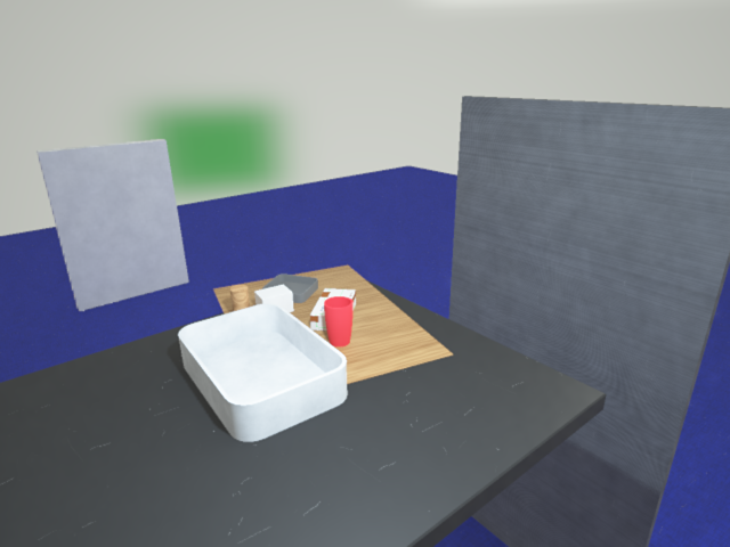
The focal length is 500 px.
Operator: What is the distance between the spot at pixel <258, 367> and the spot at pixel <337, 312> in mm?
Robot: roughly 148 millimeters
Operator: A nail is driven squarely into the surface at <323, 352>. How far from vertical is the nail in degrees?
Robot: roughly 90 deg
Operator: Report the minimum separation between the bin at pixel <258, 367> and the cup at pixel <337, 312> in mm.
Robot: roughly 42 millimeters
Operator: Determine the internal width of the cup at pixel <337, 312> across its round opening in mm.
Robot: roughly 41 millimeters
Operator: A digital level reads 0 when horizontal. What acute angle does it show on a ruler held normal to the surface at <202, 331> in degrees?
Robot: roughly 0 deg
